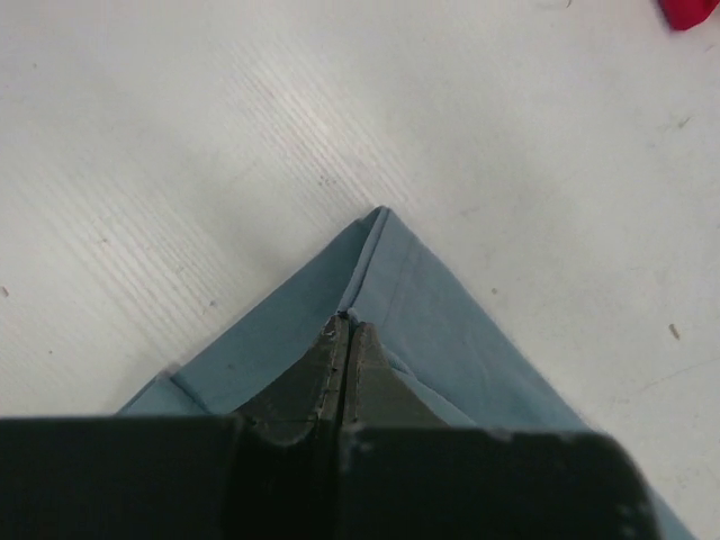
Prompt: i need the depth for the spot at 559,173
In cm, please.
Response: ~27.0 cm.

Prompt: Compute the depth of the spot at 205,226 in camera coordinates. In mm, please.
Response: ~246 mm.

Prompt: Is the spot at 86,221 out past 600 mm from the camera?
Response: Nope.

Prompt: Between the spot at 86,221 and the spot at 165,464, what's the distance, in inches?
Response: ~9.5 in.

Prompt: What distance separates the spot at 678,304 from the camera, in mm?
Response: ~294 mm.

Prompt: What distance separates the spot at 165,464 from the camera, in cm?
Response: ~3.2 cm.

